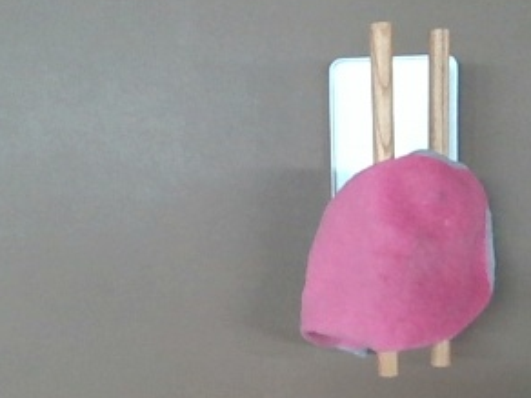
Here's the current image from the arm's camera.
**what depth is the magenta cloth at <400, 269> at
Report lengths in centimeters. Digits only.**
49.2

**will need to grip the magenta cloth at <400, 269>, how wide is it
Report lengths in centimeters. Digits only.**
13.8

